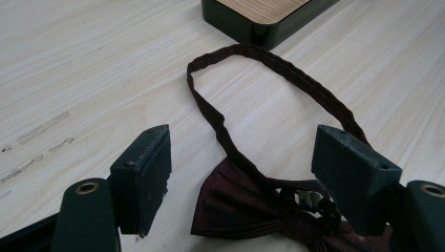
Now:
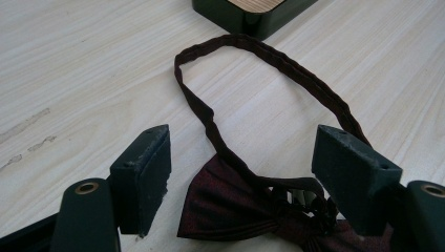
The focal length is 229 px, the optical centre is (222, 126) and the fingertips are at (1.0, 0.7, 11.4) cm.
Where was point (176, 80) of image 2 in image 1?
[188, 86]
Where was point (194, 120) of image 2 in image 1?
[205, 124]
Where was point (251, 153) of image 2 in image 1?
[259, 157]
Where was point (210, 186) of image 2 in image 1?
[221, 187]
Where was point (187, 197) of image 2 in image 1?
[199, 198]
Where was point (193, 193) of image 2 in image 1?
[205, 194]
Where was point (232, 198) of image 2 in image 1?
[242, 199]
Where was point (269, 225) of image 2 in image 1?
[277, 224]
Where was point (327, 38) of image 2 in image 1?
[332, 48]
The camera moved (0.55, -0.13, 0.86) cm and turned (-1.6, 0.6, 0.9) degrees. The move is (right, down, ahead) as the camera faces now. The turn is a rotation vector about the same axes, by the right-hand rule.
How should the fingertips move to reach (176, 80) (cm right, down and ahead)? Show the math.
Same point in image 1: (188, 86)
Lens distortion: small
Corrected for the turn = (188, 86) rotated by (1.6, -0.6, -0.9) degrees = (185, 80)
Shift in x = 185 − 176 = 9 px, too small to triangulate
Estimated depth ≈ 18.9 cm
Right of the camera = (x − centre x) × depth / focal length = (176 − 222) × 18.9 / 229 = -3.8 cm
Down from the camera = (y − centre y) × depth / focal length = (80 − 126) × 18.9 / 229 = -3.8 cm
Offset = (right, down, depth) − fingertips = (-3.8, -3.8, 18.9) − (1.0, 0.7, 11.4) = (-4.8, -4.5, 7.5) cm
Is that point where the fingertips would close? no
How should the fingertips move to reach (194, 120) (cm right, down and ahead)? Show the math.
Same point in image 1: (205, 124)
Lens distortion: small
Corrected for the turn = (205, 124) rotated by (1.6, -0.6, -0.9) degrees = (202, 118)
Shift in x = 202 − 194 = 8 px, too small to triangulate
Estimated depth ≈ 17.0 cm
Right of the camera = (x − centre x) × depth / focal length = (194 − 222) × 17.0 / 229 = -2.1 cm
Down from the camera = (y − centre y) × depth / focal length = (120 − 126) × 17.0 / 229 = -0.4 cm
Offset = (right, down, depth) − fingertips = (-2.1, -0.4, 17.0) − (1.0, 0.7, 11.4) = (-3.1, -1.1, 5.6) cm
Is that point where the fingertips would close? no
